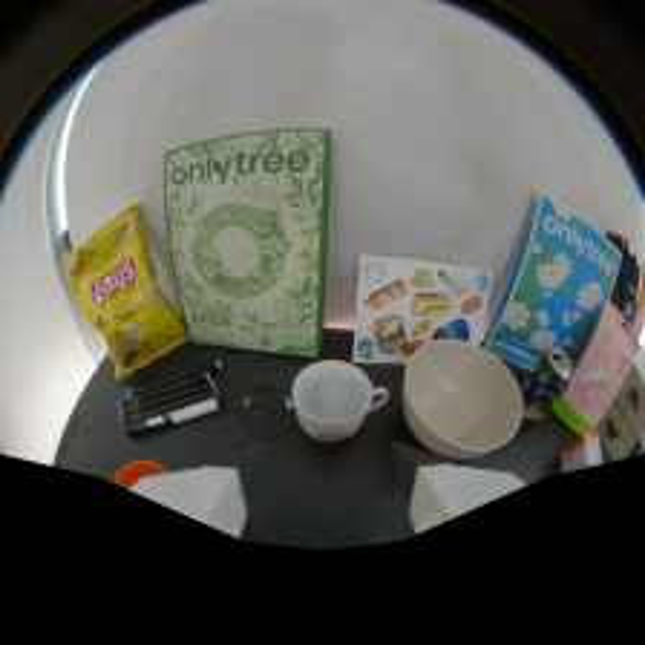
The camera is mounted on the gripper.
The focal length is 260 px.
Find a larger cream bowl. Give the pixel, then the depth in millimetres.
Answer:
(462, 398), 279 mm
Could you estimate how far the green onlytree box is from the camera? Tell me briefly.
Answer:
That's 263 mm.
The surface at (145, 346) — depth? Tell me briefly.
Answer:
Roughly 304 mm from the viewpoint.
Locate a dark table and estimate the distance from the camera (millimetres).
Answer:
(346, 496), 205 mm
